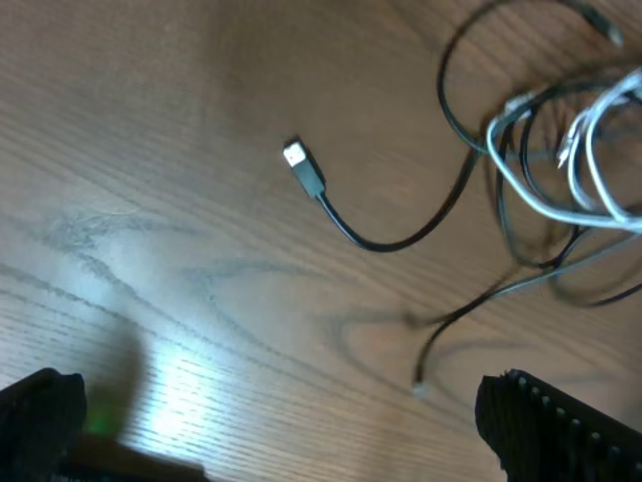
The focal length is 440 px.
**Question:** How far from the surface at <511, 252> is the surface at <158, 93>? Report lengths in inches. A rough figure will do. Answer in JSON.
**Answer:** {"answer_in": 12}

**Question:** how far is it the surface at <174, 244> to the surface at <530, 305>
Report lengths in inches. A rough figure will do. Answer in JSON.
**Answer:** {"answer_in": 12}

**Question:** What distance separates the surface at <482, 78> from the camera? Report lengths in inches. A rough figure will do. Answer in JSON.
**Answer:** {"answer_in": 13}

